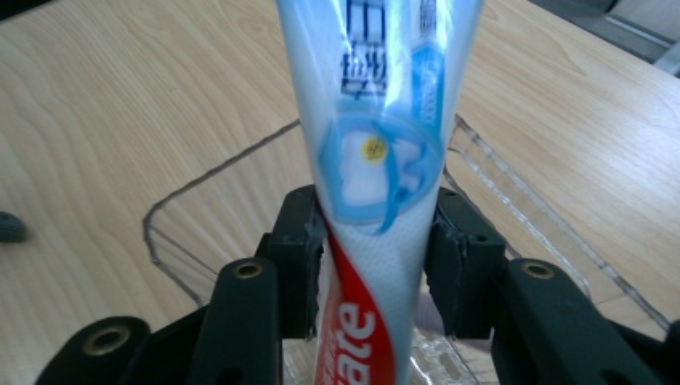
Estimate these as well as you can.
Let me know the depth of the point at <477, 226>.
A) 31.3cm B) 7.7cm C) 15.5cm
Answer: B
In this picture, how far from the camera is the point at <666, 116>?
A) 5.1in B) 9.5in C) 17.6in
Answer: B
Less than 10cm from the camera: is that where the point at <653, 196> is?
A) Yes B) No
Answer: B
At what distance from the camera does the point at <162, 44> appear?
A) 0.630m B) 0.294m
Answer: B
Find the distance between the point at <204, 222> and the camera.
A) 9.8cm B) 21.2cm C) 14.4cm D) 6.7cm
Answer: B
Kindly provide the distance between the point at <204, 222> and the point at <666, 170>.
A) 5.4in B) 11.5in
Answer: B
